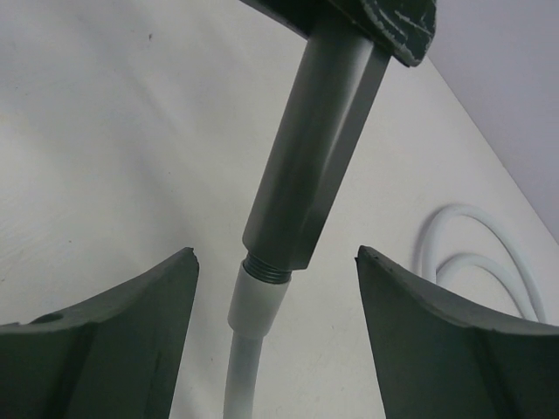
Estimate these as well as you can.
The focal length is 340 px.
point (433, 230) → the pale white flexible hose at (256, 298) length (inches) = 13
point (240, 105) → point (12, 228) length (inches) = 8
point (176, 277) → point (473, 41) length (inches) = 23
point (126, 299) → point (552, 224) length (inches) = 29
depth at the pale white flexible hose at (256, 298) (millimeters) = 138
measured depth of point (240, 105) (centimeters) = 32
